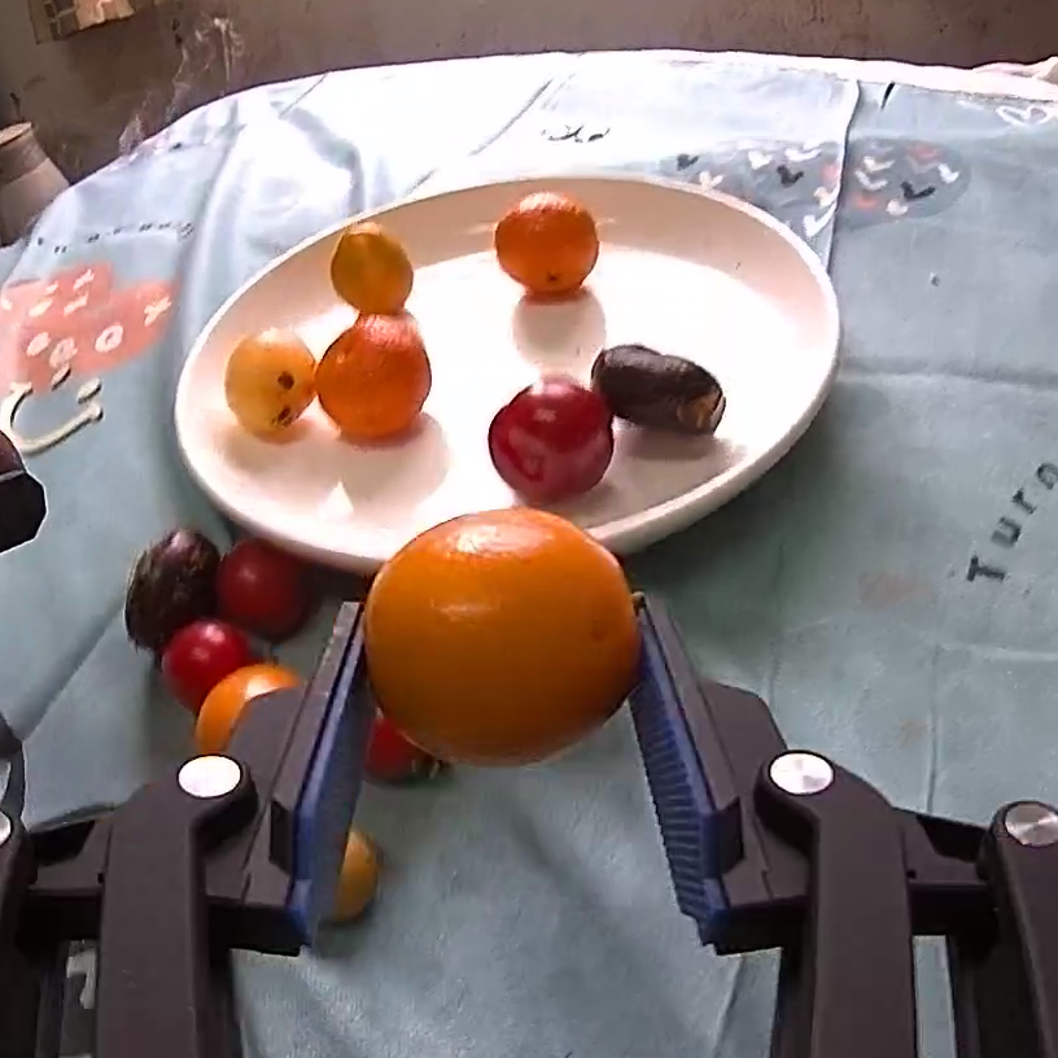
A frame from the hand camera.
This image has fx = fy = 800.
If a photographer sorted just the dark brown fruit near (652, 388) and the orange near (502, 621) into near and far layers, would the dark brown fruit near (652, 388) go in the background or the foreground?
the background
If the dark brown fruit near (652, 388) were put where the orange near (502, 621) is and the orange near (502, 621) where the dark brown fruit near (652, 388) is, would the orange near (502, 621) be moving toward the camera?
no
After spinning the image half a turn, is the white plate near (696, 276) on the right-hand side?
no
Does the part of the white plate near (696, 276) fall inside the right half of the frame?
yes
